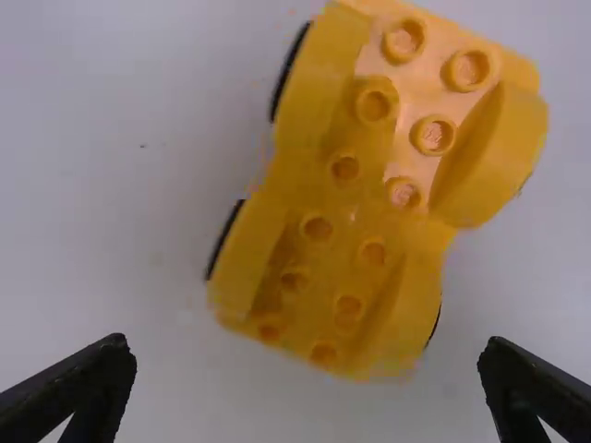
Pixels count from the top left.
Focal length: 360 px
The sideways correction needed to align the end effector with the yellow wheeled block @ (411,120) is 2 cm to the right.
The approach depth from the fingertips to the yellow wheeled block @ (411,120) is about 1 cm.
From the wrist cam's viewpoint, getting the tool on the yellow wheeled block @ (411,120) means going up.
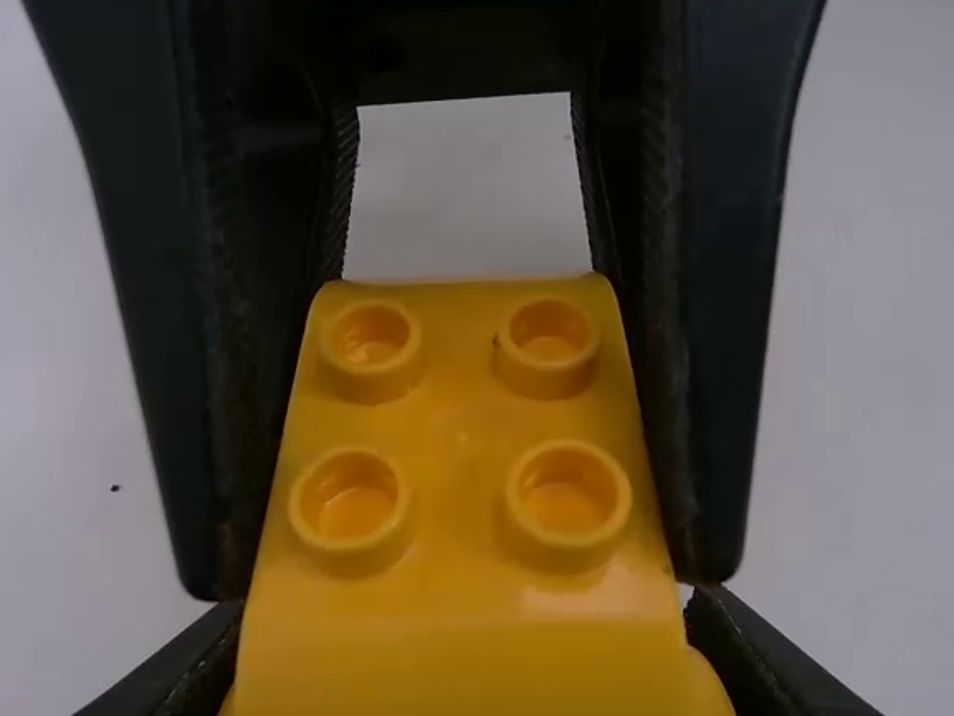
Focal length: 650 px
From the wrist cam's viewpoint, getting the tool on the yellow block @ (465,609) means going up.
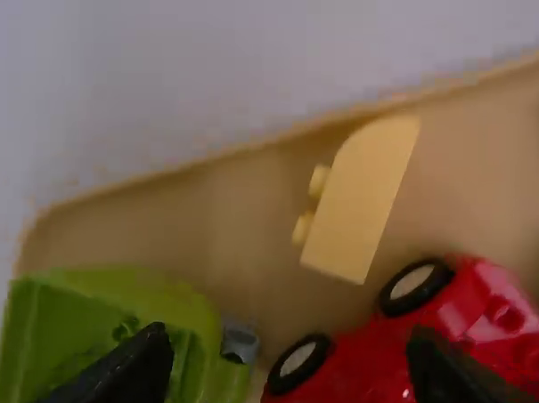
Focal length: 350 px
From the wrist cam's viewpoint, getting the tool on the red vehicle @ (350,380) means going down.
